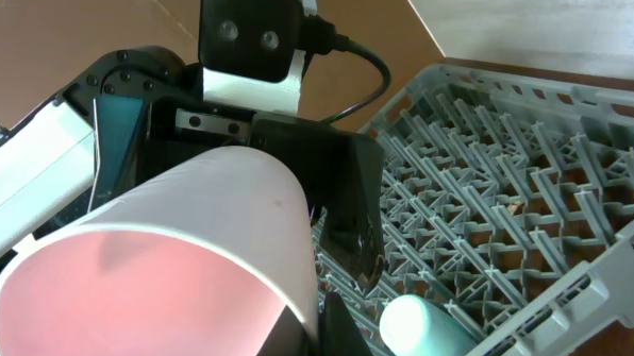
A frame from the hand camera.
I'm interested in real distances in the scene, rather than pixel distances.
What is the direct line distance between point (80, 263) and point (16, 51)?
834 mm.
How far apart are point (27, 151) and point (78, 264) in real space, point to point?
197 mm.
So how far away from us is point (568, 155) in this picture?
437 mm.
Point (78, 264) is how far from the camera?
88 mm.
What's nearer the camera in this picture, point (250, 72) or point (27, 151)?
Point (250, 72).
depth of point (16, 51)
673 mm.
